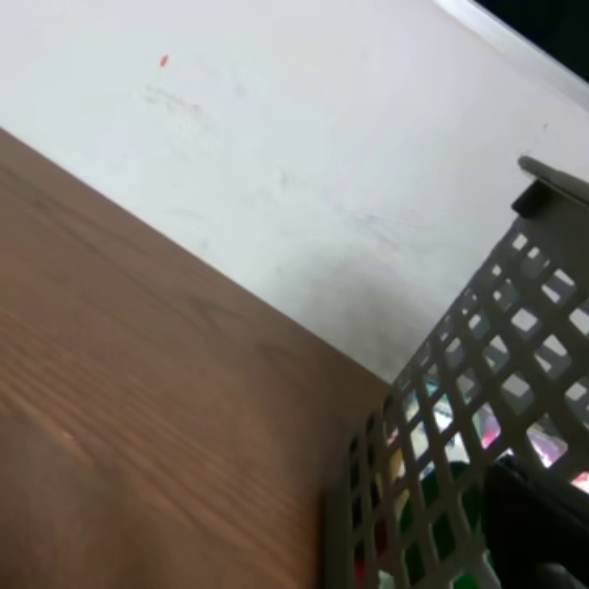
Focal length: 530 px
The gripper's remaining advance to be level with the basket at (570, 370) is 115 millimeters.
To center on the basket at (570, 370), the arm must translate right.
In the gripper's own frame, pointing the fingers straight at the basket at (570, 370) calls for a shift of 147 millimeters to the right and 54 millimeters down.
